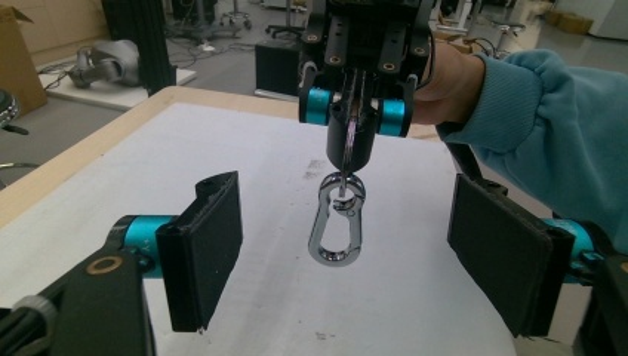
Input: Depth reading at the carabiner at (336, 229)?
a) 36.9 cm
b) 10.8 cm
c) 20.0 cm
Output: a
Input: How far is the spot at (243, 114) beyond the spot at (437, 57) as seen from the camera?
a) 36.7 cm
b) 22.6 cm
Output: a
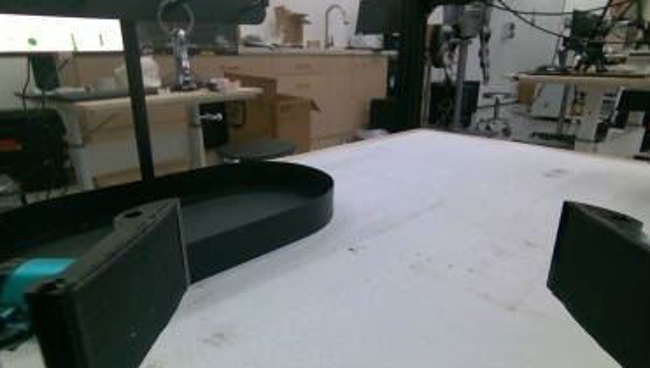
Input: Depth reading at the spot at (251, 49)?
a) 260.9 cm
b) 177.2 cm
Output: a
Input: How far is the spot at (216, 92) beyond the spot at (486, 195) as seen from the camera?
a) 45.4 cm
b) 75.7 cm
c) 126.0 cm
d) 27.3 cm
Output: c
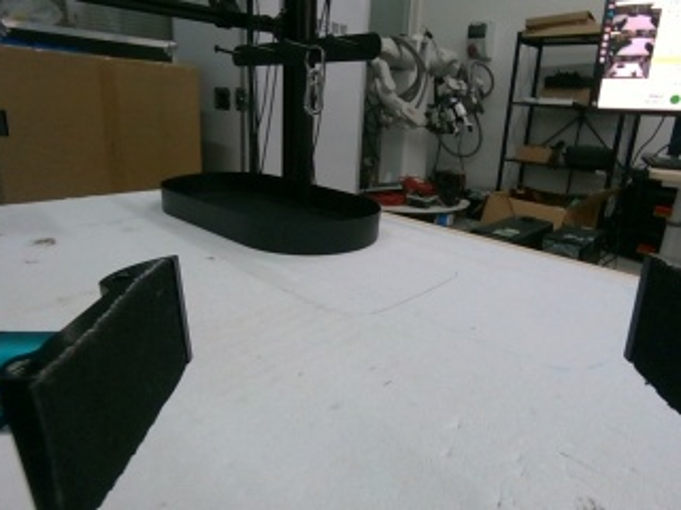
Input: Depth reading at the spot at (516, 447)?
a) 19.0 cm
b) 40.1 cm
Output: a
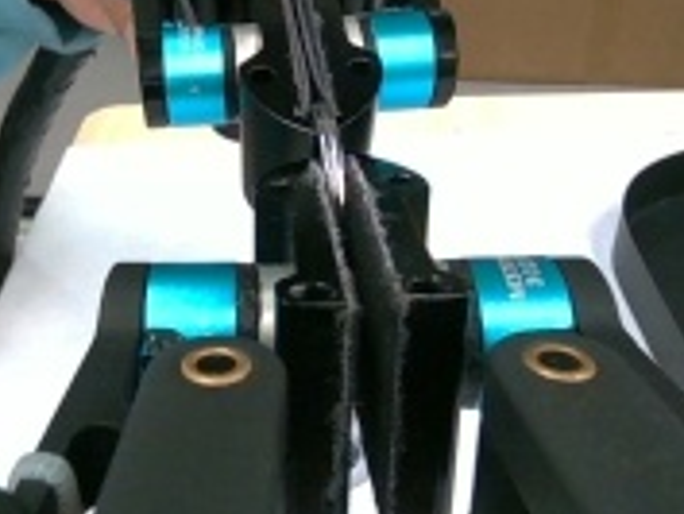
Input: Depth reading at the spot at (245, 384)?
a) 1.5 cm
b) 15.2 cm
c) 3.2 cm
d) 6.9 cm
Output: d
